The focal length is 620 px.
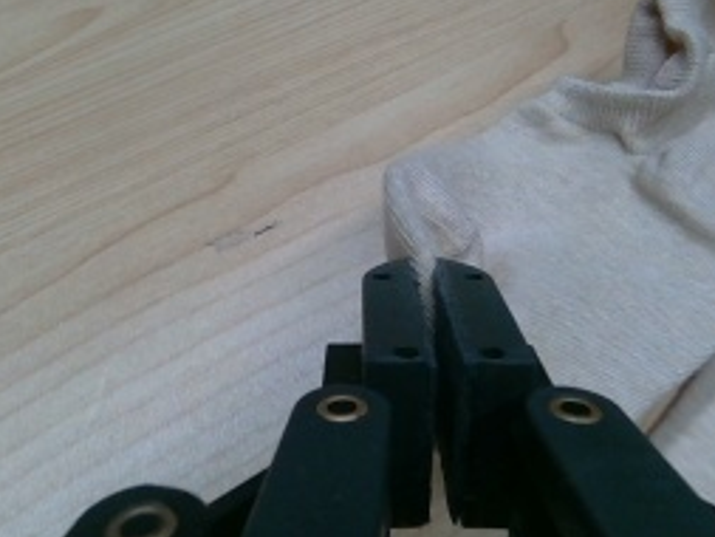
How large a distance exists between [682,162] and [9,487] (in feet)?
0.565

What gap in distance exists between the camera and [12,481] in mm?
123

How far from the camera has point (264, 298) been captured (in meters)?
0.151

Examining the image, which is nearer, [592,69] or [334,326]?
[334,326]

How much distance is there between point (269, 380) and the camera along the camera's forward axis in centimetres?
13.9

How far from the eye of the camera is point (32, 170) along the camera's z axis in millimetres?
170

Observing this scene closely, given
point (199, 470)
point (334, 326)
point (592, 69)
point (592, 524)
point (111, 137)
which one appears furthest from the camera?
point (592, 69)

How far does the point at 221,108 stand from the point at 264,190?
36 millimetres

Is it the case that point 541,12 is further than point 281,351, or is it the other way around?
point 541,12

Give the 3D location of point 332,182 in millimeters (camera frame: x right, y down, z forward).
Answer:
(-7, -24, 174)

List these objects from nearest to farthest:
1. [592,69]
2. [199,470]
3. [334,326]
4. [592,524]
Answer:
[592,524] → [199,470] → [334,326] → [592,69]

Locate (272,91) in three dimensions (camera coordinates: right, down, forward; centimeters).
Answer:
(-2.7, -5.6, 19.5)

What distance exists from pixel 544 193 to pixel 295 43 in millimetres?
103

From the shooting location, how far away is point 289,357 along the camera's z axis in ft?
0.467

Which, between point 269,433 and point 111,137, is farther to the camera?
point 111,137

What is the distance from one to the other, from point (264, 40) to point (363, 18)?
3.7 cm

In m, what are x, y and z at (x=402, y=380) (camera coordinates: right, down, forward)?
(0.006, 0.014, 0.077)

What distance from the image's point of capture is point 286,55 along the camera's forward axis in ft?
0.674

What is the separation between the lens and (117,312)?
14.7 cm

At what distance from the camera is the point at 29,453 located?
0.416 feet

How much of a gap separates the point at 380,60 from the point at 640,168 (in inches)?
3.61

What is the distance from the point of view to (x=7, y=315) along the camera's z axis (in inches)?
5.69

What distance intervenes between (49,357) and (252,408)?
4.8 centimetres
